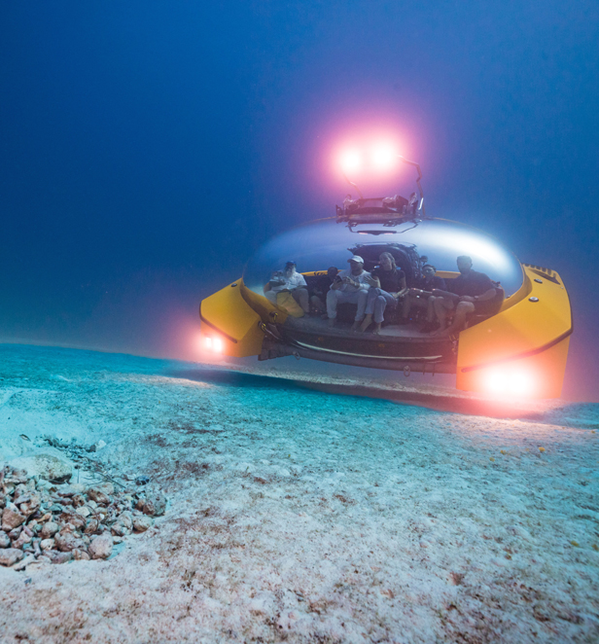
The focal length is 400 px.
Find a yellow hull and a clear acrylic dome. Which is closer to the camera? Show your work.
Yellow hull: pixel (480, 346), depth ≈ 411.9 cm
Clear acrylic dome: pixel (385, 237), depth ≈ 488.8 cm
Compare the depths: 411.9 < 488.8
Answer: yellow hull
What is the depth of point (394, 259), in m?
5.083
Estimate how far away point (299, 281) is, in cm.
506.0
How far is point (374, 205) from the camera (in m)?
5.437
